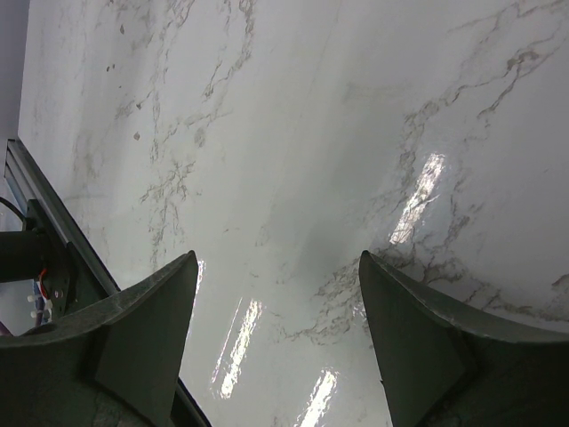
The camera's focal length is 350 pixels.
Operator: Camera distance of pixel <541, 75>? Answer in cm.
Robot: 11.1 cm
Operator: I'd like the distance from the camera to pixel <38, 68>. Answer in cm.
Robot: 49.6 cm
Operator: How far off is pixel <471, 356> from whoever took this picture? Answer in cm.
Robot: 6.3 cm
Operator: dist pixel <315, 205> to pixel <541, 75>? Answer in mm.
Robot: 100 mm
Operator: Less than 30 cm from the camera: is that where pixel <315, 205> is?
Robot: yes
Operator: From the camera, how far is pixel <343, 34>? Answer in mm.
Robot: 160 mm
